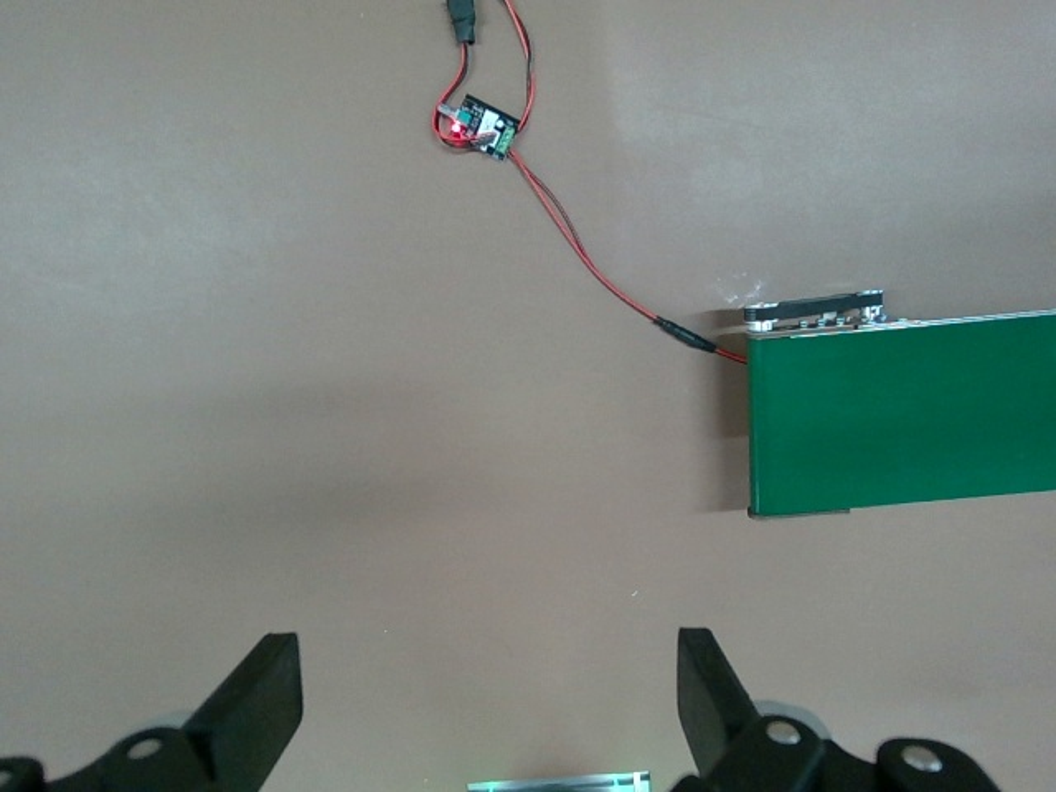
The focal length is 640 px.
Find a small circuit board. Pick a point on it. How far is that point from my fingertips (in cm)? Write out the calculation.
Where the fingertips would meet: pixel (493, 645), depth ≈ 16.4 cm
Small circuit board: pixel (479, 119), depth ≈ 51.9 cm
Ahead = object depth - fingertip depth = 51.9 - 16.4 = 35.5 cm
Right of the fingertips ≈ -3.4 cm
Down from the fingertips ≈ -29.3 cm
Distance = sqrt(ahead^2 + right^2 + down^2) = sqrt(35.5^2 + (-3.4)^2 + (-29.3)^2) = 46.2 cm
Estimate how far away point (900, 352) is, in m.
0.498
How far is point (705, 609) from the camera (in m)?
0.627
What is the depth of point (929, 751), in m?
0.095
